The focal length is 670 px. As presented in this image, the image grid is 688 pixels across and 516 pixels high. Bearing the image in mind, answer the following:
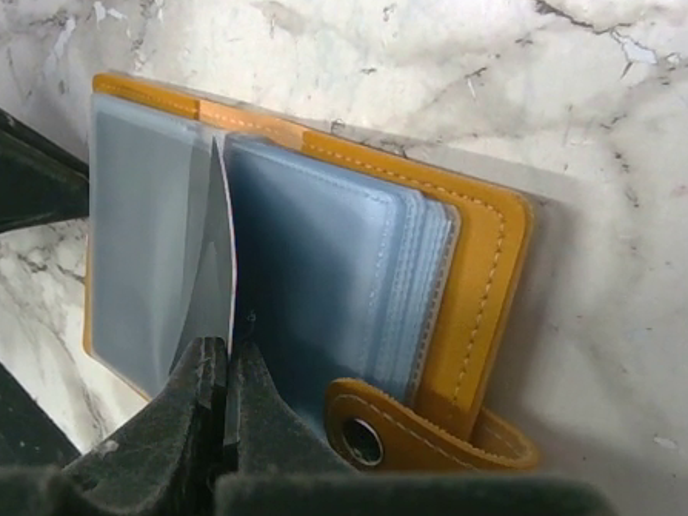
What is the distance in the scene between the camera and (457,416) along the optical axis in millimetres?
125

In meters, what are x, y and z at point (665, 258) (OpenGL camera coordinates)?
(0.050, 0.000, -0.113)

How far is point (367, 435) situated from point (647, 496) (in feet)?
0.157

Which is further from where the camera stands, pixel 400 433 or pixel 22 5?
pixel 22 5

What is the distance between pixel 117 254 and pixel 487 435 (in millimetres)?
126

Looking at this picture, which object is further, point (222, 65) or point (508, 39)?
point (222, 65)

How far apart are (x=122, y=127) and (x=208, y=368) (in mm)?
97

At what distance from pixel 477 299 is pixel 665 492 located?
1.72 inches

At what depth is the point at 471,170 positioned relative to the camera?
13.3 cm

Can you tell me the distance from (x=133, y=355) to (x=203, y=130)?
0.268ft

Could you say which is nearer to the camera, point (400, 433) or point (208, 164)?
point (400, 433)

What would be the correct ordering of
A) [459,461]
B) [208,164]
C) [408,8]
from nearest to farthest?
[459,461] → [408,8] → [208,164]

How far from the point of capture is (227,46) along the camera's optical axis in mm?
174

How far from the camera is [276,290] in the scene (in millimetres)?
149

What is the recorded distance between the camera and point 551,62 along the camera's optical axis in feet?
0.395

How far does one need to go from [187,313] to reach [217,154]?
0.049 meters

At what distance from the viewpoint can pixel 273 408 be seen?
3.91 inches

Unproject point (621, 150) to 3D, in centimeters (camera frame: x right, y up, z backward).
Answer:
(4.4, 1.7, -11.5)

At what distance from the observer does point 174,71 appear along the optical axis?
7.49 inches

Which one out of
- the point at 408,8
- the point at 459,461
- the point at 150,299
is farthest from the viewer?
the point at 150,299

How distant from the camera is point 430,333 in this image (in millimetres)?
126

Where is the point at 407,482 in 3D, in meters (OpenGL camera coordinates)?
(0.003, -0.011, -0.034)

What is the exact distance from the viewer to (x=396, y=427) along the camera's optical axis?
0.116 m
